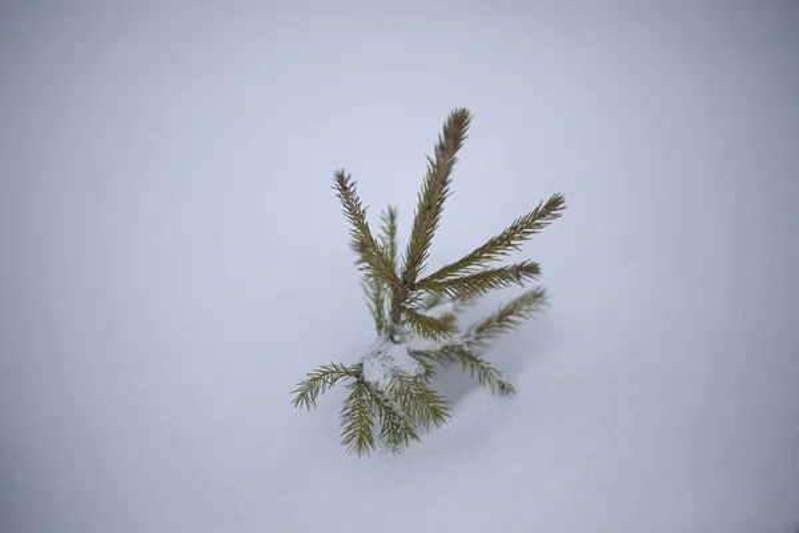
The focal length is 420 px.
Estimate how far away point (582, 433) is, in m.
0.273
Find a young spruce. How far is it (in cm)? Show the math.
Position in the image: (425, 308)
Endpoints: (366, 452), (470, 113)
Apparent span = √((470 - 366)² + (452 - 113)²) = 355 px
Physical span ≈ 21.6 cm
Distance = focal length · physical span / apparent span = 420 · 21.6 / 355 = 25.6 cm
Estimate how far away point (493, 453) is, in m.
0.272
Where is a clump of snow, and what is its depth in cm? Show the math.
Position in the image: (389, 363)
Endpoints: (364, 368), (413, 357)
Apparent span = √((413 - 364)² + (368 - 357)²) = 50 px
Physical span ≈ 3.3 cm
Distance = focal length · physical span / apparent span = 420 · 3.3 / 50 = 27.7 cm
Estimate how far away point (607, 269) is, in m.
0.357
